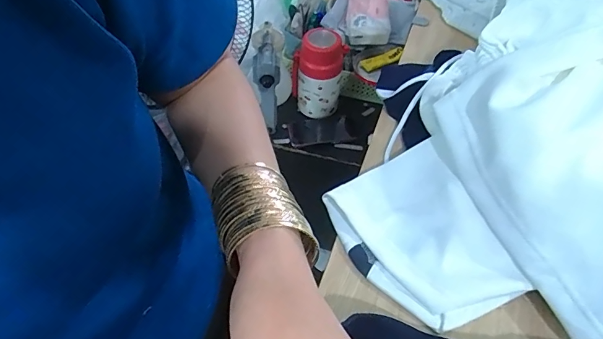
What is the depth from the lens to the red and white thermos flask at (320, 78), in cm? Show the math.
Edges: (326, 28), (308, 117)
True span parallel to the image plane ≈ 21.1 cm
Span in the image = sqrt((326 - 308)^2 + (117 - 28)^2) = 91 px
Focal length ≈ 410 px
Depth = focal length * true span / span in the image = 410 * 21.1 / 91 = 95.1 cm
